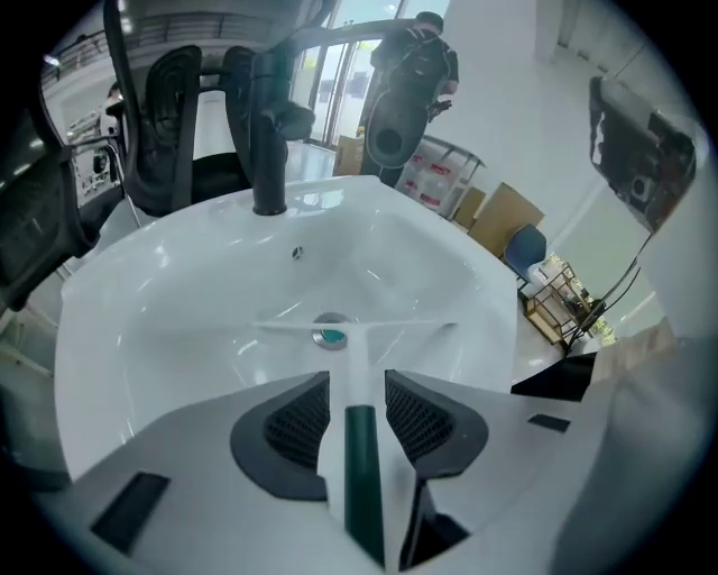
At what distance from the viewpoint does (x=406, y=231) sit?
0.995 ft

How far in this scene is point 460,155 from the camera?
3.970ft

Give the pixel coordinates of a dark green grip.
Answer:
(361,461)

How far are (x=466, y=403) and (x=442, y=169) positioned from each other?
1.77 meters

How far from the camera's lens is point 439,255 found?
0.931 ft

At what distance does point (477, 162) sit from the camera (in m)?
1.24

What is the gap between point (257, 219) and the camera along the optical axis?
0.622 feet

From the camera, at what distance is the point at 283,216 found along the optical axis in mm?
209

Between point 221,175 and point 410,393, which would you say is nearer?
point 410,393

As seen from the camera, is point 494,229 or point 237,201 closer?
point 237,201

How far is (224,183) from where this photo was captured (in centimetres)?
32.9

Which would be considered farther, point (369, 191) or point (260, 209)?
point (369, 191)

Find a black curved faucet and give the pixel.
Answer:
(267, 136)

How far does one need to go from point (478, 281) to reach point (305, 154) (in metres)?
3.56

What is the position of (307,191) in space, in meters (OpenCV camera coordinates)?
(-0.082, -0.163, 0.252)

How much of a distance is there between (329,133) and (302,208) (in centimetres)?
411.6

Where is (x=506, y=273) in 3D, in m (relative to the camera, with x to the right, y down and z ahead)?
(0.294, -0.032, 0.271)

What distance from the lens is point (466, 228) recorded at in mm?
1873

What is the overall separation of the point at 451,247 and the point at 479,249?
0.272 ft
